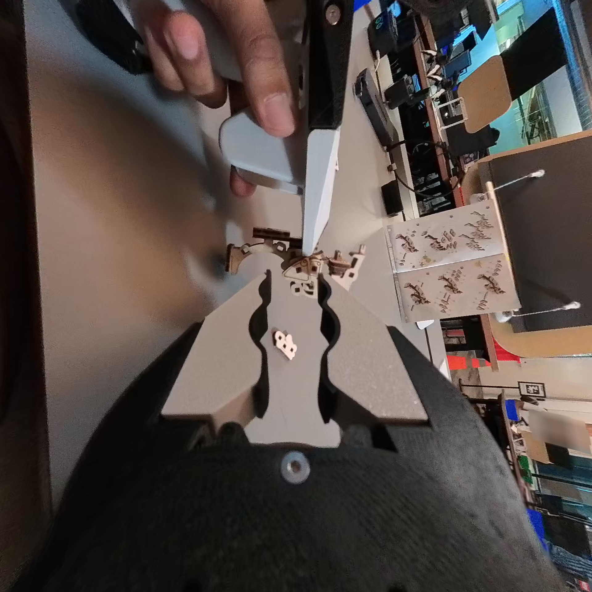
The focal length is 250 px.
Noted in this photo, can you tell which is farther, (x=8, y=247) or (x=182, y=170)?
(x=182, y=170)

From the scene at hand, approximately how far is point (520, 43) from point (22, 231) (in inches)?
87.98

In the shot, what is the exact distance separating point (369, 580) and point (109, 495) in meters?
0.049

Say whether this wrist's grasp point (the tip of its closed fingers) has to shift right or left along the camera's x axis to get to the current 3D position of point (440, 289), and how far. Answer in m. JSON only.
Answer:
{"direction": "right", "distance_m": 0.239}

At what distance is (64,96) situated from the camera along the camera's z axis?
0.116 meters

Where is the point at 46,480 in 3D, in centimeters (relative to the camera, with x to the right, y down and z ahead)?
(-9.3, 6.9, 9.3)

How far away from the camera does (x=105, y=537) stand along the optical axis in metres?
0.041

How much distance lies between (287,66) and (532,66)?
2040 millimetres

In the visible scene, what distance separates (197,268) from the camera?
0.503ft

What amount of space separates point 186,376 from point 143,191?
11.6 cm

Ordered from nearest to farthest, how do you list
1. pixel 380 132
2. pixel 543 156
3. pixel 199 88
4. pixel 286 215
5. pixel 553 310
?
pixel 199 88 → pixel 286 215 → pixel 553 310 → pixel 543 156 → pixel 380 132

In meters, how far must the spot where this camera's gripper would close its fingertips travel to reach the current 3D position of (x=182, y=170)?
0.097

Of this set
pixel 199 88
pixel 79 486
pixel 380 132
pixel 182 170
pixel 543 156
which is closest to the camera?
pixel 79 486

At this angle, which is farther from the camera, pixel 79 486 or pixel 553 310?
pixel 553 310

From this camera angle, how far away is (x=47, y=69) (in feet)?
0.370

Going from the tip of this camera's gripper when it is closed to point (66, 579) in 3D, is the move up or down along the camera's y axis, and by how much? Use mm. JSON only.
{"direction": "down", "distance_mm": 57}

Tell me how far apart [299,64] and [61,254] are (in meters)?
0.138

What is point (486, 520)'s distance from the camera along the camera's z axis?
45mm

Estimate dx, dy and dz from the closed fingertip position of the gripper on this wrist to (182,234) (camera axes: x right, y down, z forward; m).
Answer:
(-0.068, -0.023, -0.002)

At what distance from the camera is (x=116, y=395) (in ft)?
0.368

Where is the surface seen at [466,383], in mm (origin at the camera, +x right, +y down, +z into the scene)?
(3272, 1679, 4770)

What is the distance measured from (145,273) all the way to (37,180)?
5.4cm

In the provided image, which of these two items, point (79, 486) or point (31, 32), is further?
point (31, 32)

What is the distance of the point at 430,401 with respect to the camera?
0.067 m

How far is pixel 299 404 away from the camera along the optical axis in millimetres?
202

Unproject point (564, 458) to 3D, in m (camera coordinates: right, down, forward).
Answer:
(3.263, 1.977, 3.019)

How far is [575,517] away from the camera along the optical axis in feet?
7.139
